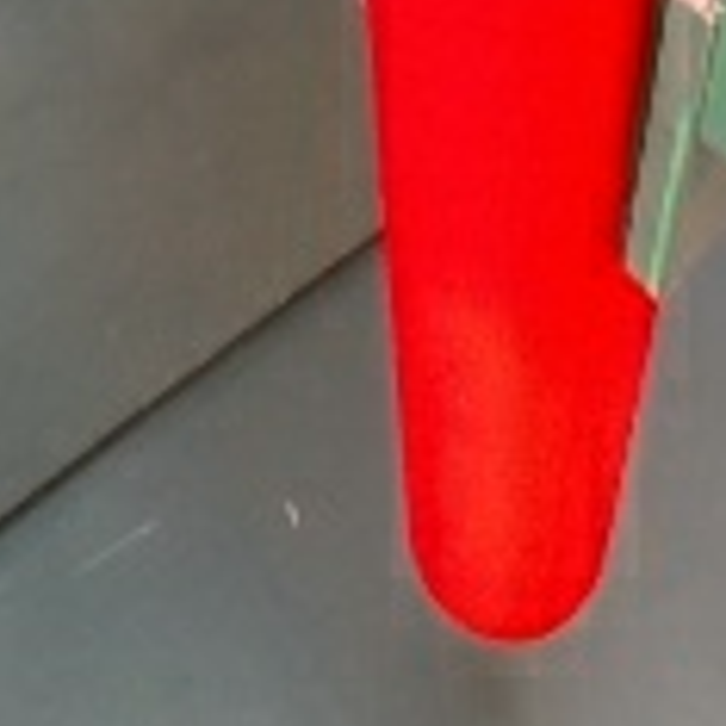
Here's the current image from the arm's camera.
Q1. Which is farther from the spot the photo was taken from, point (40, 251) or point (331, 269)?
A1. Point (331, 269).

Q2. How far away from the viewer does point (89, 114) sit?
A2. 33.3 centimeters.

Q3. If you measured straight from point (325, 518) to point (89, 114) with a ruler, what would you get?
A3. 12.9 centimeters.

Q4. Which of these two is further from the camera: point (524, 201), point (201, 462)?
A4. Point (201, 462).

